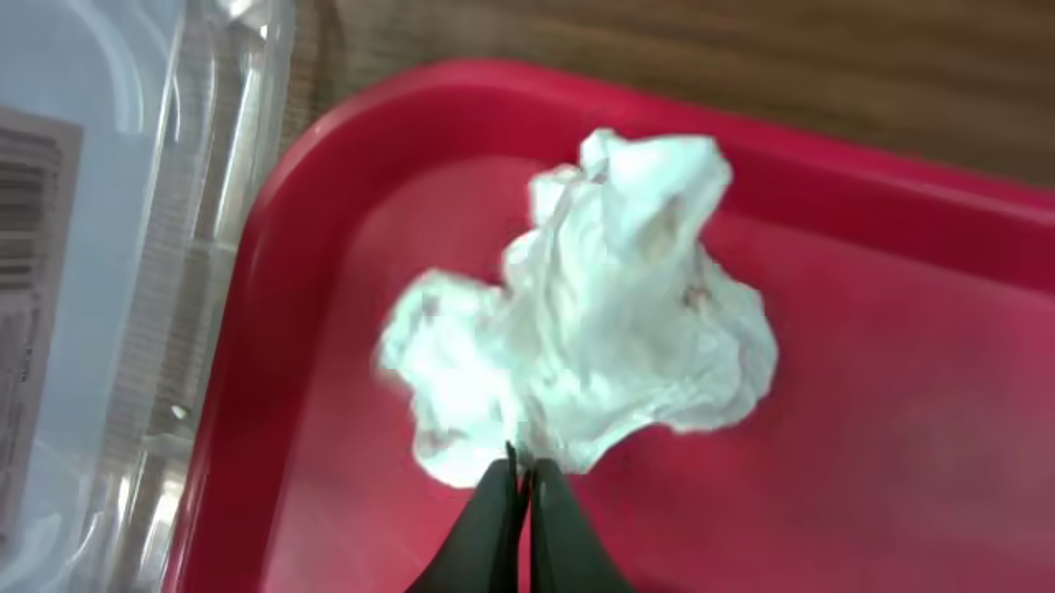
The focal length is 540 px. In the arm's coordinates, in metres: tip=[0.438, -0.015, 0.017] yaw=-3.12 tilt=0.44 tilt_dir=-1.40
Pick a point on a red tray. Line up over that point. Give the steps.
Red tray: pixel (923, 430)
Where the gripper would land: (530, 450)
Error right in the image ≈ 0.084 m
Error up in the image ≈ 0.005 m
Image right, in the arm's axes = (cos(yaw), sin(yaw)) = (cos(-3.12), sin(-3.12)) = (-1.000, -0.022)
Image up, in the arm's axes = (-sin(yaw), cos(yaw)) = (0.022, -1.000)
Move = error right × image right + error up × image up = 0.084 × (-1.000, -0.022) + 0.005 × (0.022, -1.000) = (-0.084, -0.007) m
New position = tip + move = (0.438, -0.015) + (-0.084, -0.007) = (0.354, -0.022) m
Distance to move = √((-0.084)² + (-0.007)²) = 0.084 m
Lined up before moving (within 0.02 m)? 0.084 ≥ 0.02, so no
